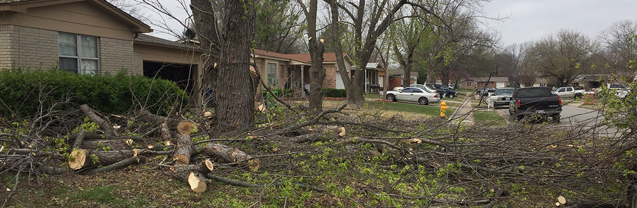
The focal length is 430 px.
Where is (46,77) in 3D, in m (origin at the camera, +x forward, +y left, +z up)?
(8.07, 5.10, 0.50)

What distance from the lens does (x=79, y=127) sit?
5.60 metres

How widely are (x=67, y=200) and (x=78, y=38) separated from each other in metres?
9.19

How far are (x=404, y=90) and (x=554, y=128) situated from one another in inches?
905

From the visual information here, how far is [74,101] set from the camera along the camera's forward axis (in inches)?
349

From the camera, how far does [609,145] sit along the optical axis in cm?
526

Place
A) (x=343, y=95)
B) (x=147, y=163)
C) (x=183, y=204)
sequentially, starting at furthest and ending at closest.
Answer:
(x=343, y=95) → (x=147, y=163) → (x=183, y=204)

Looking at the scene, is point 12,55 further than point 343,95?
No

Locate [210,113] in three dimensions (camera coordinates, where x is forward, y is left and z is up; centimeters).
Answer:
(758, 189, -17)

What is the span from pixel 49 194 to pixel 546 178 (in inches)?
221

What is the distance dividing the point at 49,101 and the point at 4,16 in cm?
343

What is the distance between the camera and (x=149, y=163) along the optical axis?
5.46 metres

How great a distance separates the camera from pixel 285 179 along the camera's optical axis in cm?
460

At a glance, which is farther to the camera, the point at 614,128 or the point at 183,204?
the point at 614,128

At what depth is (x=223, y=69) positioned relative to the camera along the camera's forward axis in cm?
685

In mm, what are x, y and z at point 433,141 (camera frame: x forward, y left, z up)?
(5969, -1594, -516)

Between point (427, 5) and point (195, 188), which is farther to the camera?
point (427, 5)

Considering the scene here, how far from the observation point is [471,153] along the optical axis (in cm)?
582

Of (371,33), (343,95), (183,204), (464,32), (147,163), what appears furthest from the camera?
(464,32)

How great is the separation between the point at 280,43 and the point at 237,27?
33.2 m

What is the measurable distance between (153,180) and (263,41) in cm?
3298

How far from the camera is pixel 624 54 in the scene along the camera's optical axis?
6.80 metres

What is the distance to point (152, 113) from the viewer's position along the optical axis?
10289 mm
